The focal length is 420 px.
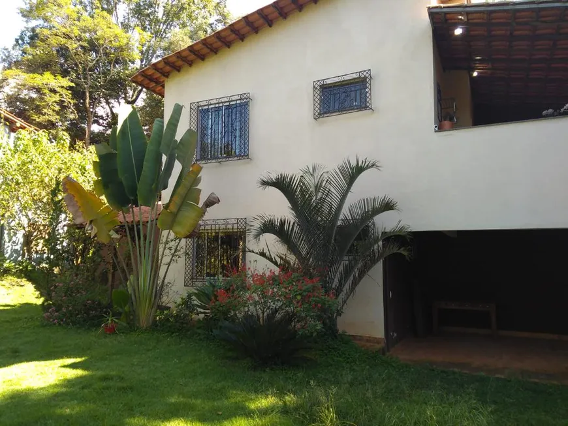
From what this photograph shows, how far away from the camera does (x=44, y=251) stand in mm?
10781

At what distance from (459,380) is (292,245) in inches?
128

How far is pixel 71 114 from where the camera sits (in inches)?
800

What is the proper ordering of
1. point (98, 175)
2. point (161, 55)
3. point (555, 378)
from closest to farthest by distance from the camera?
point (555, 378) < point (98, 175) < point (161, 55)

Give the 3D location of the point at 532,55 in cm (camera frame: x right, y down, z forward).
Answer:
(495, -314, 834)

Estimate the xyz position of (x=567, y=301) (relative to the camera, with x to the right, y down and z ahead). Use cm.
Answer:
(626, 195, 924)

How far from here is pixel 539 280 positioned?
958 cm

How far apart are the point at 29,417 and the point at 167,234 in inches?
213

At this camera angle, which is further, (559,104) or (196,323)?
(559,104)

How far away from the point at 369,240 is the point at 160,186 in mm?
4105

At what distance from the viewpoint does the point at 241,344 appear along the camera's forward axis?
609cm

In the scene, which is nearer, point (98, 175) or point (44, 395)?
point (44, 395)

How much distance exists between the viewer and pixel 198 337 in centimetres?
769

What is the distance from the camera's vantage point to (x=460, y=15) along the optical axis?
7.11m

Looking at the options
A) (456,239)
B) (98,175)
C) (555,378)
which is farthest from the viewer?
(456,239)

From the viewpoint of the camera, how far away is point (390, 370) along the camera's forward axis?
6164 millimetres

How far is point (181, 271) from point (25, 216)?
709 cm

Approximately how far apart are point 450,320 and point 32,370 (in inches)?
351

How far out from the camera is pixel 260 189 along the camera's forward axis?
349 inches

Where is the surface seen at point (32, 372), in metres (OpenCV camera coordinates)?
(-3.35, 2.13, 5.58)

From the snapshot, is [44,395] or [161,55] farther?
[161,55]

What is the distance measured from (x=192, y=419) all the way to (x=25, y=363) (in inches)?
134

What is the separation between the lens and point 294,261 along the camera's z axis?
24.6 feet
